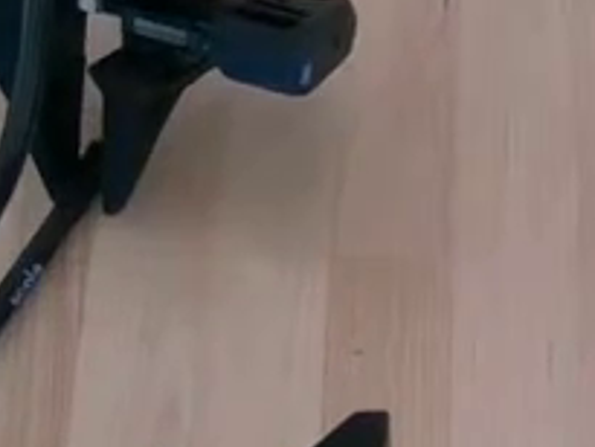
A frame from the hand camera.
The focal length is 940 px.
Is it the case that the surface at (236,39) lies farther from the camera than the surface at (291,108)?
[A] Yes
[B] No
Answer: B
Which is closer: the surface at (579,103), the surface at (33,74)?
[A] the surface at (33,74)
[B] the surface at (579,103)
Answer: A
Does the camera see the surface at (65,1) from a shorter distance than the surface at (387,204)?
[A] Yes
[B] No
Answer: A
